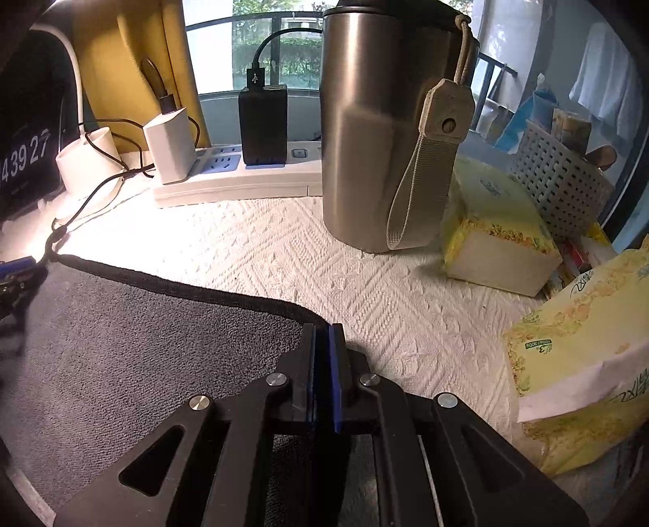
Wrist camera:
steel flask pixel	(385, 122)
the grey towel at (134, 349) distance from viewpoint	11 cm
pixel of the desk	(365, 292)
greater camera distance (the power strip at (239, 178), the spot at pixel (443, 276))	The power strip at (239, 178)
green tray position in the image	Can't see any green tray
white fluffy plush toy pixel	Not in view
